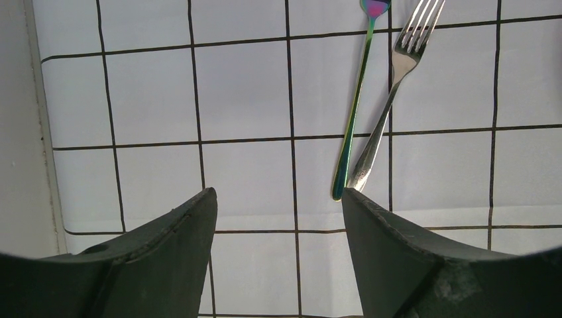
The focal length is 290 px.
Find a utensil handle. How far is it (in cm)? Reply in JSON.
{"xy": [340, 178], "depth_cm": 24.6}
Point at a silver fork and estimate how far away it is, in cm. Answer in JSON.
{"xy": [412, 41], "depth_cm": 22.7}
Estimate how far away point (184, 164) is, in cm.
25.8
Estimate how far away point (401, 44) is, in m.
0.228
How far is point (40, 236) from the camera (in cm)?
30.5
